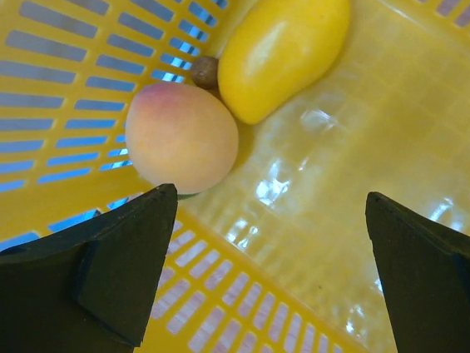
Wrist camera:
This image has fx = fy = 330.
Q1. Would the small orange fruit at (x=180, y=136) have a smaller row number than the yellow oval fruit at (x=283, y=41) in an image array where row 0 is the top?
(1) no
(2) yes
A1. 1

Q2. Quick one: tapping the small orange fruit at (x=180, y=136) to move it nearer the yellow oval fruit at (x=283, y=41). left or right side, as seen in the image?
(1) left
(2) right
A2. 1

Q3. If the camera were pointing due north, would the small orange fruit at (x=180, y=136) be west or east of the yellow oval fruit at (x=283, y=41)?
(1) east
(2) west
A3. 2

